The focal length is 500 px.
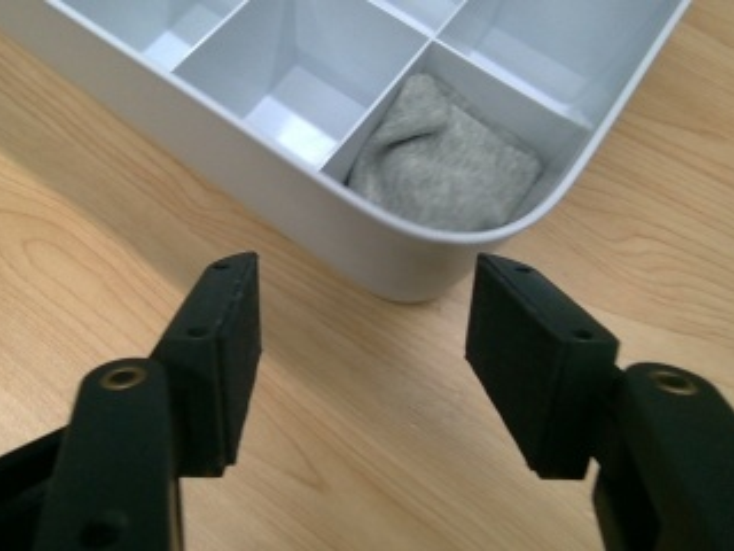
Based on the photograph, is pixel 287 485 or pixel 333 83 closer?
pixel 287 485

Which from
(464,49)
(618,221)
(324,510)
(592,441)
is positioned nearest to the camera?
(592,441)

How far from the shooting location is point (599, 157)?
236 millimetres

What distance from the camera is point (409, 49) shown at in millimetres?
191

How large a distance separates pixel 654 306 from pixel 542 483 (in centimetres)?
8.8

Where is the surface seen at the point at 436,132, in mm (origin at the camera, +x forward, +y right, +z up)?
(193, 26, 55)

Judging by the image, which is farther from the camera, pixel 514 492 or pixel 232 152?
pixel 514 492

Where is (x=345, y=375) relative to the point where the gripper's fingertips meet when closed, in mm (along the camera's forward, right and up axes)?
(77, -8, -32)

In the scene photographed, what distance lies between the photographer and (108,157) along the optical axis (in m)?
0.208

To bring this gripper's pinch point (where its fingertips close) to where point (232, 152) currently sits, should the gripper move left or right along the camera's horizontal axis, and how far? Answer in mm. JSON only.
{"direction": "left", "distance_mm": 40}

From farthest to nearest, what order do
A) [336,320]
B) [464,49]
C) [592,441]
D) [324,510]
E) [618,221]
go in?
1. [464,49]
2. [618,221]
3. [336,320]
4. [324,510]
5. [592,441]

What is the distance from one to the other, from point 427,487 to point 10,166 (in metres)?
0.215

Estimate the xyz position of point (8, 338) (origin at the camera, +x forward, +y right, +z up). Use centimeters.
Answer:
(17.9, -13.8, -2.4)

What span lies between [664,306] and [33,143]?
0.277m

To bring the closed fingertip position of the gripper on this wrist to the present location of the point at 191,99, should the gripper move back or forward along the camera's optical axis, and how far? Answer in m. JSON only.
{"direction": "forward", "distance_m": 0.020}

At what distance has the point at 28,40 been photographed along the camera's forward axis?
198mm

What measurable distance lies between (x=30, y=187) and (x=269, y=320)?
0.118 m

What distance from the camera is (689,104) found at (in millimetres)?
252

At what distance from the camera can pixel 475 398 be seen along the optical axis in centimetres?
19.3

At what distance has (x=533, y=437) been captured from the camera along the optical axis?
8.2 cm

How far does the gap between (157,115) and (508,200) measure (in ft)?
0.432

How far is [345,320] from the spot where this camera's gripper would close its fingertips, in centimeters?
8.5

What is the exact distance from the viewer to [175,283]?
0.635 ft

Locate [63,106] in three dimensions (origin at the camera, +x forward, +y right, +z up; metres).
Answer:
(0.213, -0.137, 0.076)

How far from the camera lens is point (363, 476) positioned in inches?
7.06

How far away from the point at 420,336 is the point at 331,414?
46 millimetres
